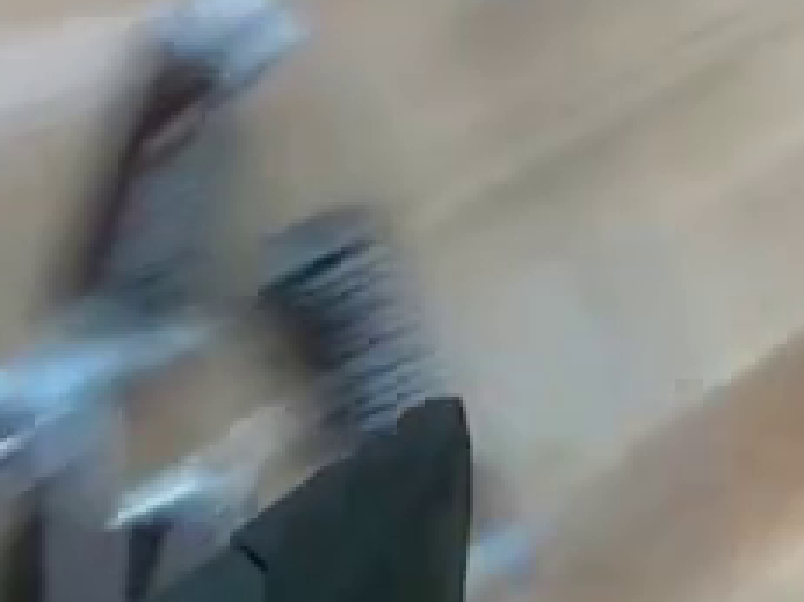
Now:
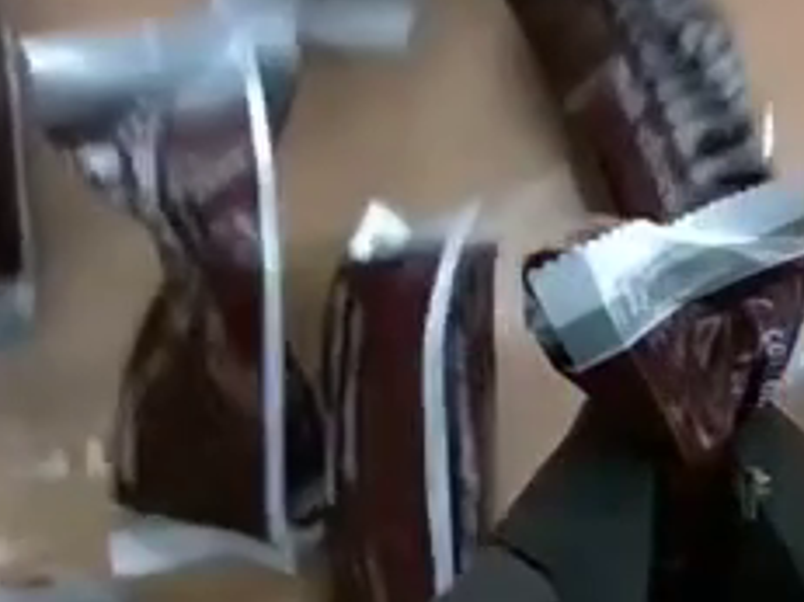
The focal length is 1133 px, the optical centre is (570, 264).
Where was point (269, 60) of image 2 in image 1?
[94, 393]
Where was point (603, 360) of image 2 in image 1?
moved
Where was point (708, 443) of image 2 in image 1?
on the gripper
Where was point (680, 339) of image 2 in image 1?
moved
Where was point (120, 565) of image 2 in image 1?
out of view
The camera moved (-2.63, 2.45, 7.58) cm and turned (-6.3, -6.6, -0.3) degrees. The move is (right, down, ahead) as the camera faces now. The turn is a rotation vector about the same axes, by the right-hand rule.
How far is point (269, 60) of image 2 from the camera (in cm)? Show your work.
Match in image 1: (94, 393)
Lens distortion: small
Corrected for the turn = (94, 393) rotated by (6.3, 6.6, 0.3) degrees = (243, 263)
Disparity in y = 263 - 60 = 203 px
Pixels from centre = 263 - 264 = -1 px
Depth = (focal length * move down - pixels from centre * move ahead) / disparity = (1133 * 2.45 - (-1) * 7.58) / 203 = (2775.85 - (-7.58)) / 203 = 2783.43 / 203 = 13.7 cm
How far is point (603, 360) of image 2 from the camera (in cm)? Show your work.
Match in image 1: it moved, so can't triangulate
Depth by eye ~ 9.2 cm
